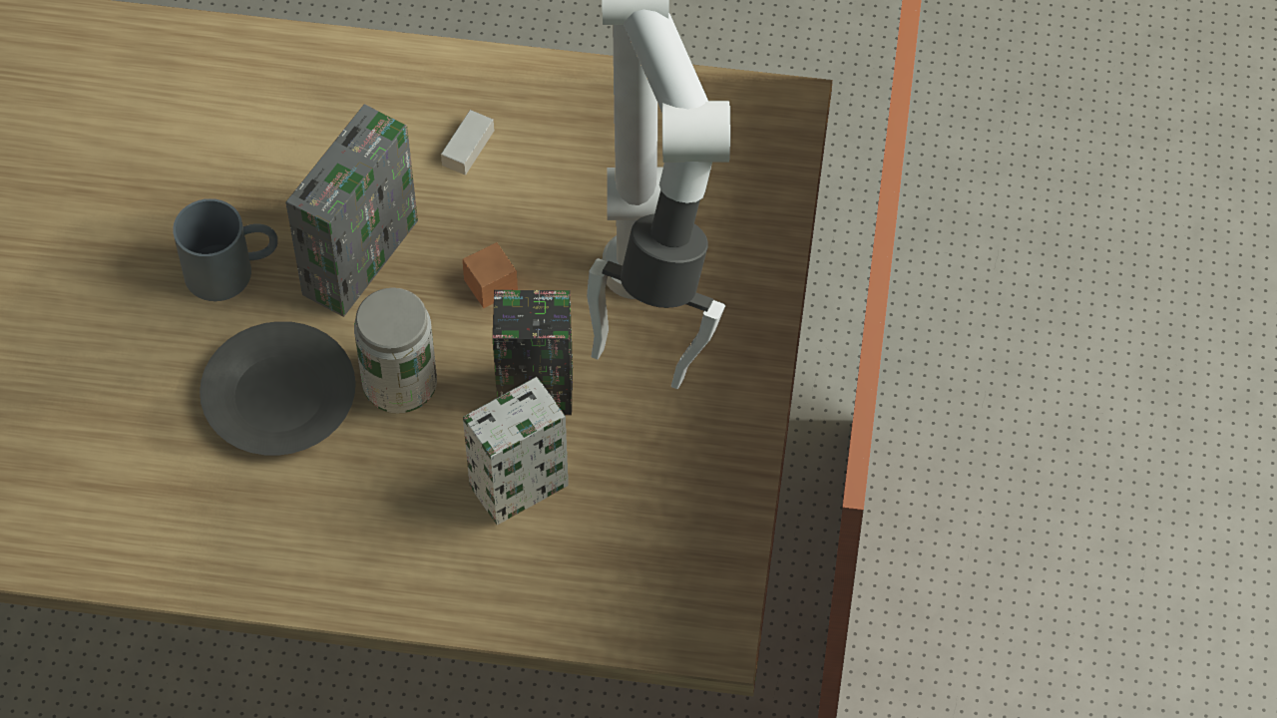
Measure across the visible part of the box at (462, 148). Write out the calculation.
Physical size ≈ 7.9 cm
Edges: (450, 168), (485, 115)
Apparent size = √((485 - 450)² + (168 - 115)²) = 64 px
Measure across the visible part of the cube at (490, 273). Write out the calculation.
Physical size ≈ 5.5 cm
Edges: (469, 286), (510, 262)
Apparent size = √((510 - 469)² + (286 - 262)²) = 48 px
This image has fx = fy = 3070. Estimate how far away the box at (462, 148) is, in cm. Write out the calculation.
Distance = focal length × physical size / apparent size = 3070 × 7.9 / 64 = 379.0 cm
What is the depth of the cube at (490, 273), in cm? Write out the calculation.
Distance = focal length × physical size / apparent size = 3070 × 5.5 / 48 = 351.8 cm
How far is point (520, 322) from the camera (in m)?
3.360
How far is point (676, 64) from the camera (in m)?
2.985
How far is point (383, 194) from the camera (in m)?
3.495
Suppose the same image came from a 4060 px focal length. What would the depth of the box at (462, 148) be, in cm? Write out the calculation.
Distance = focal length × physical size / apparent size = 4060 × 7.9 / 64 = 501.2 cm
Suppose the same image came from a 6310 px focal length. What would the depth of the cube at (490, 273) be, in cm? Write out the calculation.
Distance = focal length × physical size / apparent size = 6310 × 5.5 / 48 = 723.0 cm
